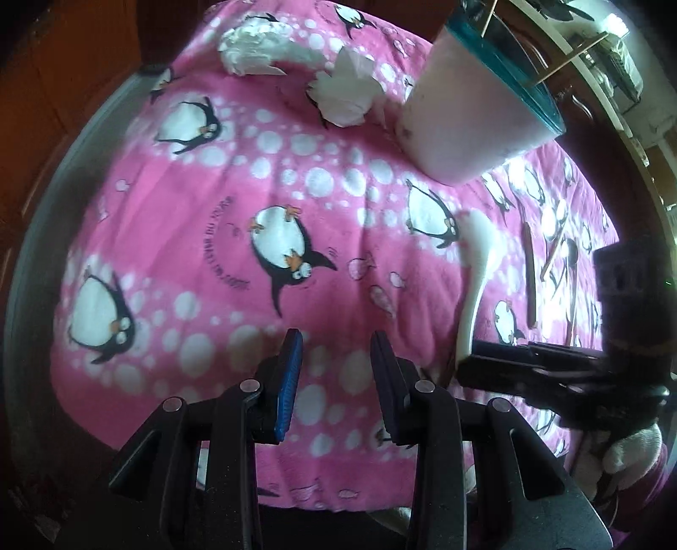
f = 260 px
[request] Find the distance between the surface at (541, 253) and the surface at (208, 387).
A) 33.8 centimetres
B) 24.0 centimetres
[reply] A) 33.8 centimetres
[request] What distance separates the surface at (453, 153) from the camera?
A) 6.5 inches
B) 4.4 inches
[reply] A) 6.5 inches
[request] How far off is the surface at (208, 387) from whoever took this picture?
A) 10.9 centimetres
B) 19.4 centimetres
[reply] A) 10.9 centimetres
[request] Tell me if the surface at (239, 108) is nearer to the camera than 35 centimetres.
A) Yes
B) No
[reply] A) Yes
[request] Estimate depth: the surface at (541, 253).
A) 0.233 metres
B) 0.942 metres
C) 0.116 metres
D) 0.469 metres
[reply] A) 0.233 metres
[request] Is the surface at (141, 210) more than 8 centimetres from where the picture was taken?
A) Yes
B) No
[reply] A) Yes
